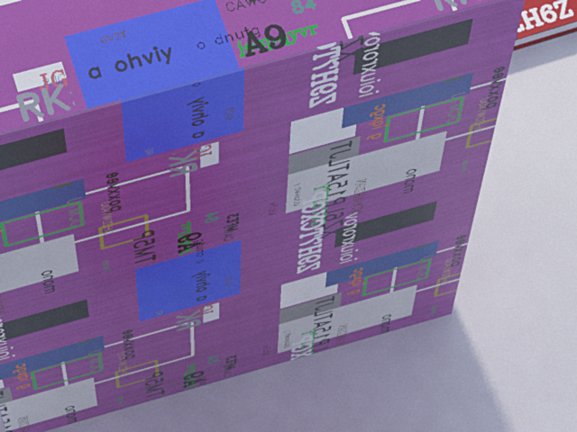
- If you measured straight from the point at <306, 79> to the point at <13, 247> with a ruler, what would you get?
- 132 millimeters.
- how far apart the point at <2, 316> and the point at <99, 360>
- 83 millimeters.
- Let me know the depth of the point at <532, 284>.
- 1073 millimeters.
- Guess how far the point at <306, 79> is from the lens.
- 809 millimeters.
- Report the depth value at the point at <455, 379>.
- 1052 millimeters.
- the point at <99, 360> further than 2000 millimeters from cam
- No.
